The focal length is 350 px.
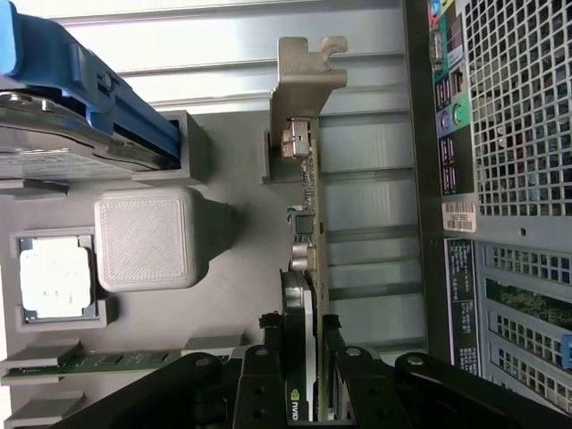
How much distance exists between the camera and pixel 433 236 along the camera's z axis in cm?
22.7

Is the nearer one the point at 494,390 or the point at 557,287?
the point at 494,390

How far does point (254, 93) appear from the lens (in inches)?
9.46

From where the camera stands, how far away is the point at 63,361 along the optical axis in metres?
0.22

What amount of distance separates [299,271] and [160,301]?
0.408ft

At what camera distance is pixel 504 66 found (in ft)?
0.52

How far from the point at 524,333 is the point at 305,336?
5.18 inches

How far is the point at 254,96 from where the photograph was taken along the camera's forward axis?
240 millimetres

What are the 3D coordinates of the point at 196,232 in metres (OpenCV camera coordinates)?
(-0.025, 0.004, 0.099)

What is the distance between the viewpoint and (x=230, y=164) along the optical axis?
0.24m

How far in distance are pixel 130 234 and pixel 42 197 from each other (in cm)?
17.9

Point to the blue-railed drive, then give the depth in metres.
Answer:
(54, 134), 0.109 metres

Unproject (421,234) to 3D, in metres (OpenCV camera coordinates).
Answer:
(0.088, 0.010, 0.227)

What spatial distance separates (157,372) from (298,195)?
16.1cm

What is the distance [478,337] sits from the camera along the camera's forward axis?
0.23 metres

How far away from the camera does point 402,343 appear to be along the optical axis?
9.59 inches

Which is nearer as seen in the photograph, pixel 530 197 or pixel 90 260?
pixel 530 197

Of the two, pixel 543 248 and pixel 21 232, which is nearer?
pixel 543 248
